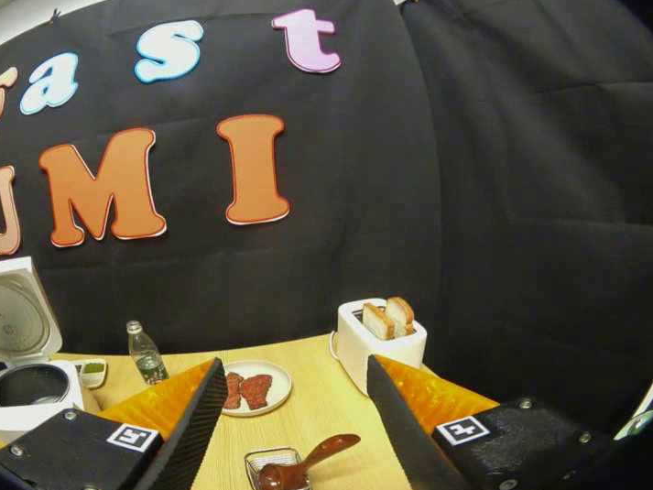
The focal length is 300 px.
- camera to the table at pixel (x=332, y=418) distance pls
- ~452 millimeters
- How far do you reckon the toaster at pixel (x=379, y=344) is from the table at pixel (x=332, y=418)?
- ~184 millimeters
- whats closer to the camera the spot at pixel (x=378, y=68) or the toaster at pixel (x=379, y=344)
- The toaster at pixel (x=379, y=344)
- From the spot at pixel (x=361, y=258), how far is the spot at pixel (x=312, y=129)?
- ~412 millimeters
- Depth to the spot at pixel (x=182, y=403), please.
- ~92 millimeters
